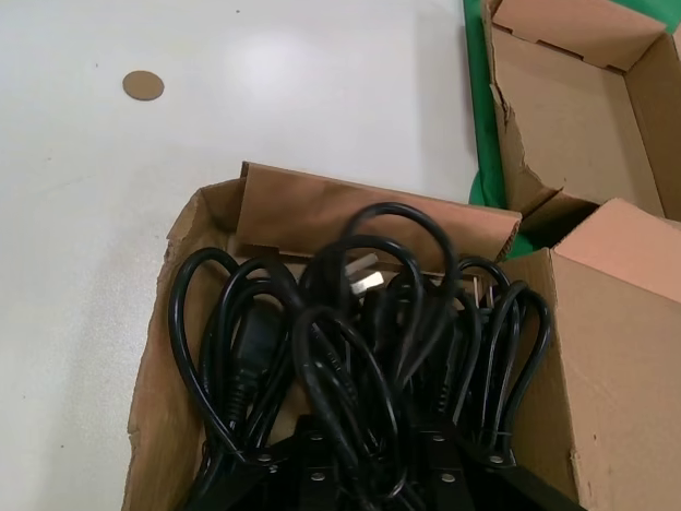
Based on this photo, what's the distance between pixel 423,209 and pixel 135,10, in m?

~0.264 m.

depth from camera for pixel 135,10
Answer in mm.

~318 mm.

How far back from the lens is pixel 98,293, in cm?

~23.7 cm.

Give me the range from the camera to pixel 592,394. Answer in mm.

~251 mm.

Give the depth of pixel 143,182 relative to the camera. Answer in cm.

~26.9 cm.

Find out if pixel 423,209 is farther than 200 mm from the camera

Yes.

